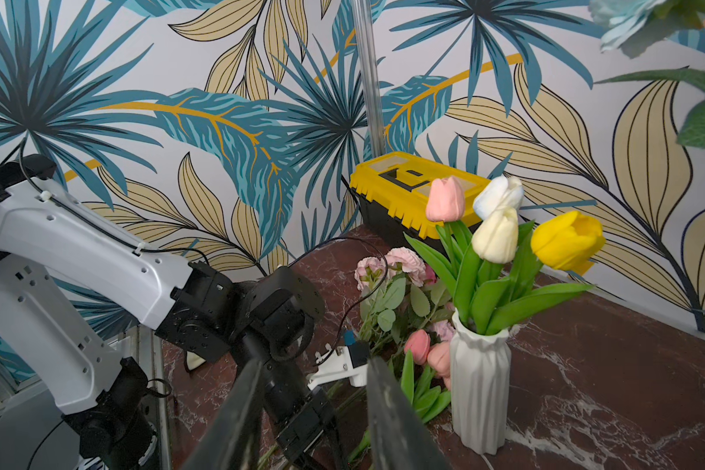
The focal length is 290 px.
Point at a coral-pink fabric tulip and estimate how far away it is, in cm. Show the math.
Location: (446, 202)
Opposite edges: (428, 199), (464, 199)
Span in pixels = 464 - 428 = 36 px
Real span ~ 3.2 cm
Depth = focal length * real span / span in pixels = 290 * 3.2 / 36 = 25.8 cm
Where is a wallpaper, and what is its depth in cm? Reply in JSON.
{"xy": [492, 66], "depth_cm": 56.9}
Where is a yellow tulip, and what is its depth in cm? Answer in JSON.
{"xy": [567, 239], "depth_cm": 20.3}
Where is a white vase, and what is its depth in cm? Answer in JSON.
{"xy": [480, 355], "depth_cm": 30.4}
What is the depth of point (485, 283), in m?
0.27
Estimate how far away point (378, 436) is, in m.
0.08
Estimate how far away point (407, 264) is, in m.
0.52
